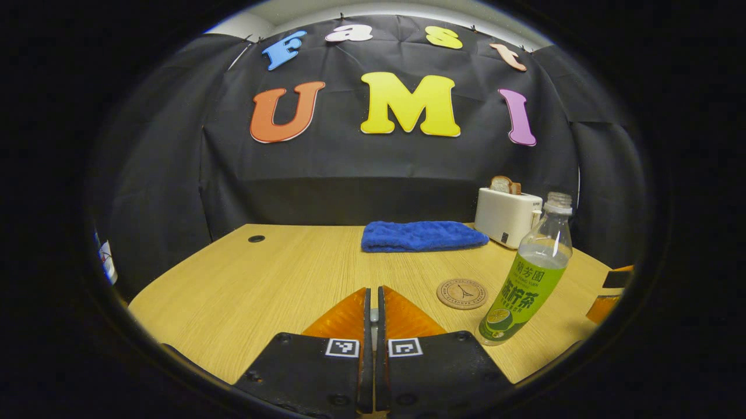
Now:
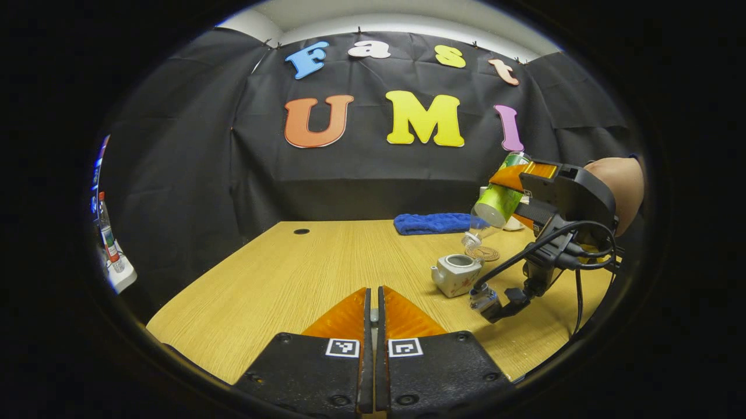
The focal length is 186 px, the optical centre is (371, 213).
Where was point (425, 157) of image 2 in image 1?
[408, 150]
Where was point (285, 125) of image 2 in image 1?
[251, 119]
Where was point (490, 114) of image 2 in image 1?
[494, 100]
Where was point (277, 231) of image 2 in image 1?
[237, 235]
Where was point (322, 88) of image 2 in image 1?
[293, 77]
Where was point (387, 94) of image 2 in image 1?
[363, 76]
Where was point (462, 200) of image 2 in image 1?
[455, 204]
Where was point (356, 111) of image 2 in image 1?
[326, 98]
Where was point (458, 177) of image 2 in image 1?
[451, 175]
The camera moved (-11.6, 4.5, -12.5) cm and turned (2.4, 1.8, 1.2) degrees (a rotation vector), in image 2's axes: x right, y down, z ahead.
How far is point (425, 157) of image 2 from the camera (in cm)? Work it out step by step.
Same point in image 1: (408, 150)
Lens distortion: too large to triangulate
Depth ≈ 66.5 cm
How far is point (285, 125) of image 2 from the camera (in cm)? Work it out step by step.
Same point in image 1: (251, 119)
Lens distortion: too large to triangulate
Depth ≈ 64.4 cm
